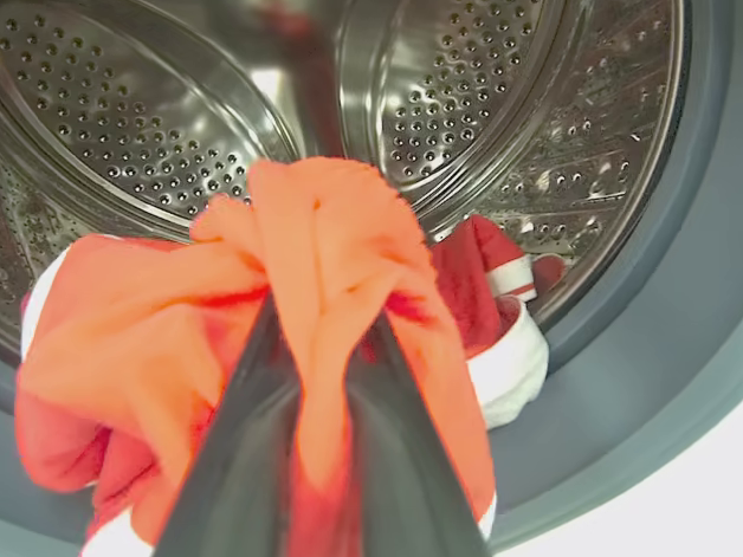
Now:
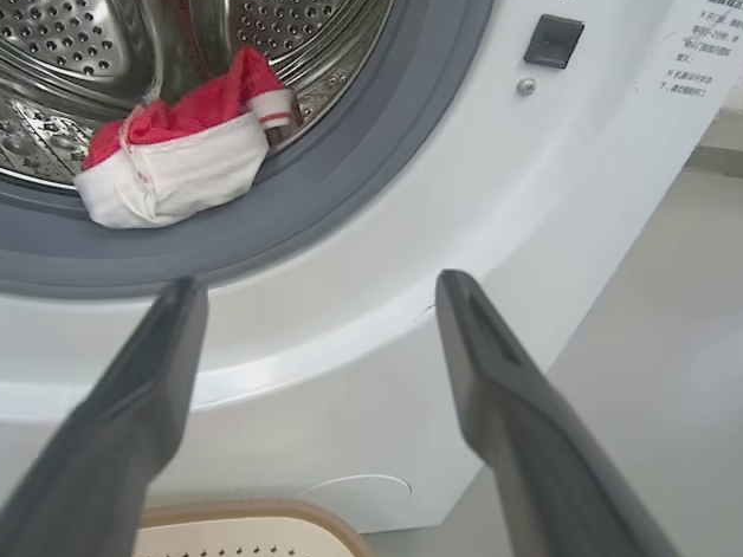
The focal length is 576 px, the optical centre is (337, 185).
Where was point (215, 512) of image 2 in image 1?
out of view
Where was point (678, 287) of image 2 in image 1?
out of view
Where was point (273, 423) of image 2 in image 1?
out of view
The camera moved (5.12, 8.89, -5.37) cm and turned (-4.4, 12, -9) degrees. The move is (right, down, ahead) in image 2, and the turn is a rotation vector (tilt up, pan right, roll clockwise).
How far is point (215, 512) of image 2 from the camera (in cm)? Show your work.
Same point in image 1: out of view, so can't triangulate
Estimated depth: about 37.1 cm
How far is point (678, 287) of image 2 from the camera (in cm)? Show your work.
Same point in image 1: out of view, so can't triangulate
Estimated depth: about 91.0 cm
